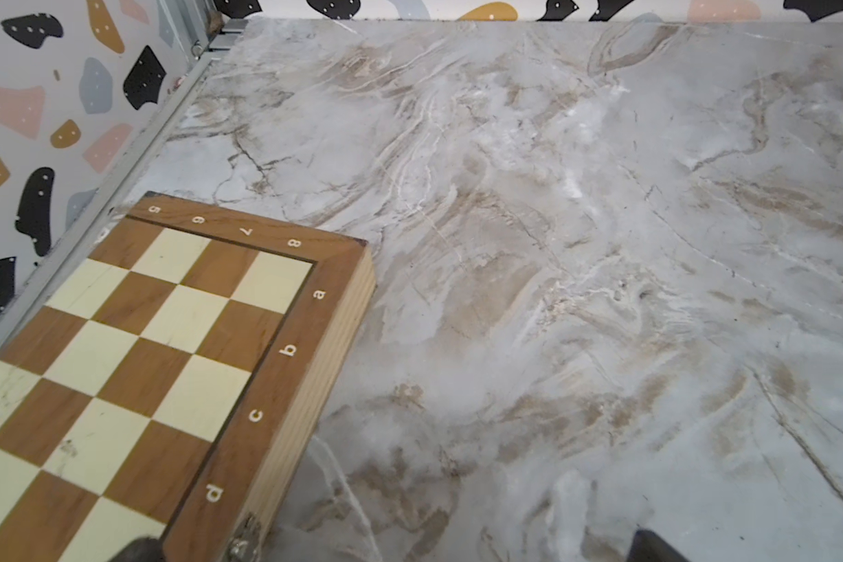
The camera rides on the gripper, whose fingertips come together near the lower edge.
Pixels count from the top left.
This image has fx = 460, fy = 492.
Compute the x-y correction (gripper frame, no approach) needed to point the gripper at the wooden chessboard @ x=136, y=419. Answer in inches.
3.6 to the left; 0.8 down
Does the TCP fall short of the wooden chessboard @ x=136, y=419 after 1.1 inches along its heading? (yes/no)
yes
